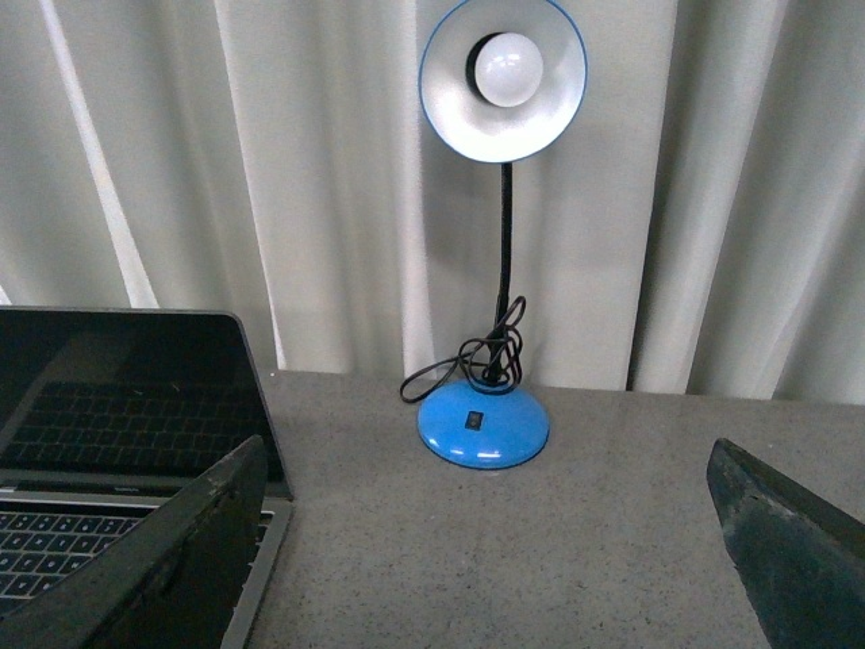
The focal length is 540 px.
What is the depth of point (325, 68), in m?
0.509
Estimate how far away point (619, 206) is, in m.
0.523
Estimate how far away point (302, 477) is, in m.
0.506
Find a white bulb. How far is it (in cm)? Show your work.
Position in the image: (503, 70)
Endpoints: (473, 70), (542, 70)
Size in pixels = 542 − 473 = 69 px
Actual size ≈ 4.8 cm
Distance from the camera = focal length × actual size ÷ size in pixels = 540 × 4.8 ÷ 69 = 37.6 cm
